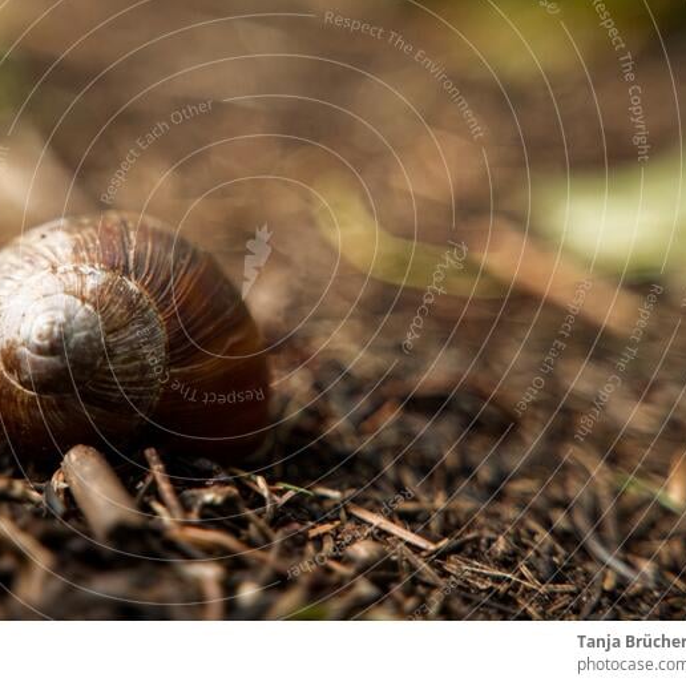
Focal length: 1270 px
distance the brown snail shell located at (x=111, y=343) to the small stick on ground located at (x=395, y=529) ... 38 millimeters.
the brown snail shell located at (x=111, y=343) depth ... 142 millimeters.
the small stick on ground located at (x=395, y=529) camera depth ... 144 millimeters.
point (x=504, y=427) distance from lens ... 167 millimeters.
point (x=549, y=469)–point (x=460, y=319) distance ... 39 millimeters.
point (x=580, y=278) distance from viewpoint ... 203 millimeters.
